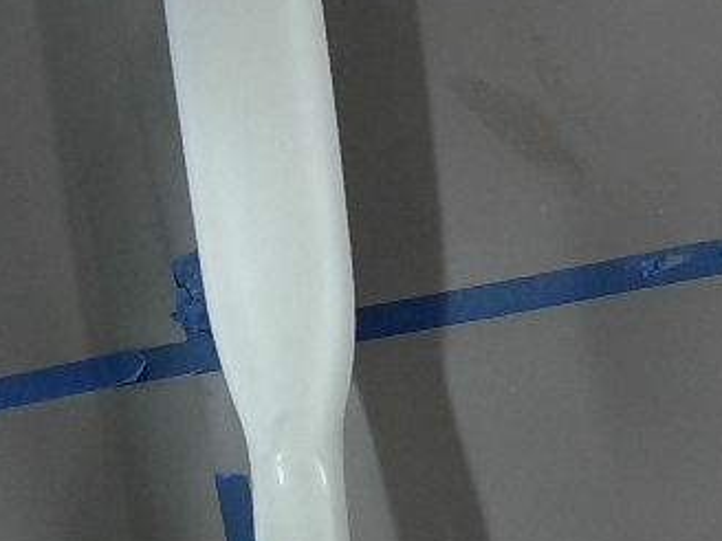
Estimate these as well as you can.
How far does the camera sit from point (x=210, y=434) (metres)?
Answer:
roughly 0.305 metres
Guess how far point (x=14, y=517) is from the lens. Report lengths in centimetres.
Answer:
roughly 31.5 centimetres
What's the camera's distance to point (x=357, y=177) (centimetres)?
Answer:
roughly 29.5 centimetres
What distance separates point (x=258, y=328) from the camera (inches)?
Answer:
roughly 9.7 inches
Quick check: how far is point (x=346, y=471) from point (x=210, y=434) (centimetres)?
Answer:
roughly 4.2 centimetres
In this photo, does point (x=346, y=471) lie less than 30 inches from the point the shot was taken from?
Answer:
yes
